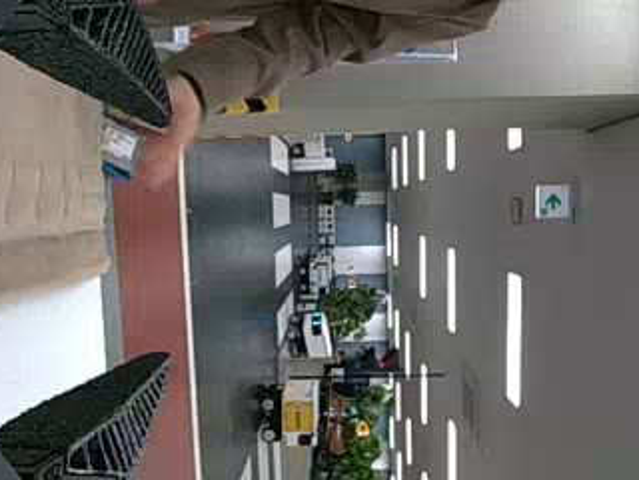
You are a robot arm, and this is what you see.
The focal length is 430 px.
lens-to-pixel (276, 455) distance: 6.01 metres
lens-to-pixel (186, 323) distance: 3.10 metres
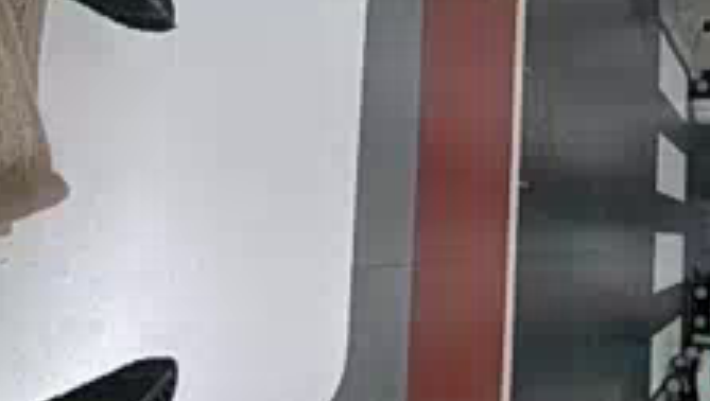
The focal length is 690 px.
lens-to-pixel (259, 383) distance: 0.37 metres
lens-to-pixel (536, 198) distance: 3.28 metres
